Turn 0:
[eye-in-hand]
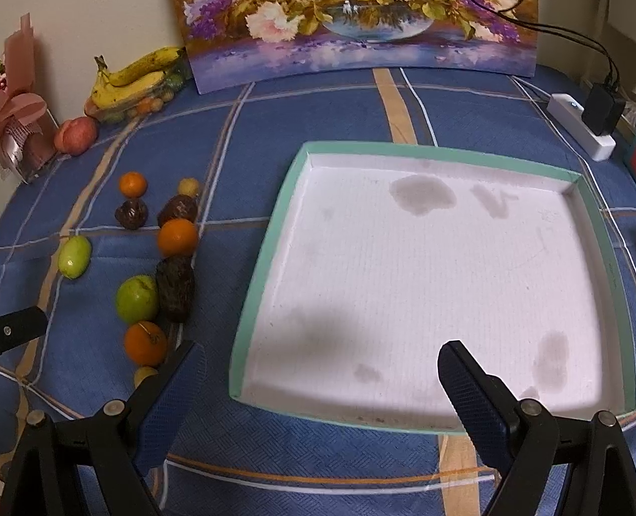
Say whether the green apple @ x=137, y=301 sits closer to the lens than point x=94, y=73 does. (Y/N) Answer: Y.
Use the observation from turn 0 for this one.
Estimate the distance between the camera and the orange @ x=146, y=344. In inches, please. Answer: 7.6
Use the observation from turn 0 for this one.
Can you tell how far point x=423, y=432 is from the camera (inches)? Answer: 6.1
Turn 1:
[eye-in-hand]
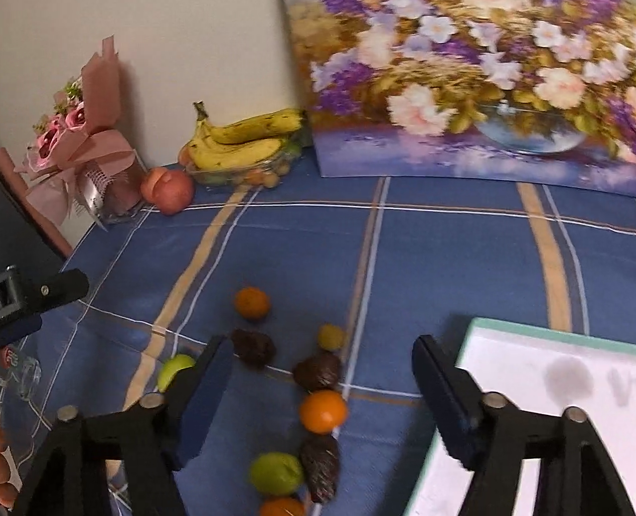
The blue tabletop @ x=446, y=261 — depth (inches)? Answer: 12.0
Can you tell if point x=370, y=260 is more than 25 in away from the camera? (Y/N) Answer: N.
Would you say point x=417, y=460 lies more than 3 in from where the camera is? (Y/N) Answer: Y.
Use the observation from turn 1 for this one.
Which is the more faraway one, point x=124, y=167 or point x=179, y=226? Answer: point x=179, y=226
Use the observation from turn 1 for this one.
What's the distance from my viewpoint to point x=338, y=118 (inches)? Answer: 15.2
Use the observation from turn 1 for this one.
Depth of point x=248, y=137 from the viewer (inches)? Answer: 17.7
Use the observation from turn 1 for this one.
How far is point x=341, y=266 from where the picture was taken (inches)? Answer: 13.1
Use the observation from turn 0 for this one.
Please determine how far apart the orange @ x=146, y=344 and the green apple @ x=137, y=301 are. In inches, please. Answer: 1.4
